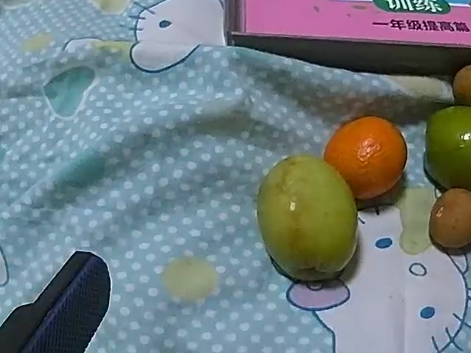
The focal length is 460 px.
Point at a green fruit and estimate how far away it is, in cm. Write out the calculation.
Position in the image: (306, 212)
Edges: (307, 156), (307, 280)
Span in pixels = 280 - 156 = 124 px
Physical span ~ 4.9 cm
Depth = focal length * physical span / span in pixels = 460 * 4.9 / 124 = 18.2 cm
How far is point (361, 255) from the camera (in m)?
0.191
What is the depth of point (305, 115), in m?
0.216
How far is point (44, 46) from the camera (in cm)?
22.0
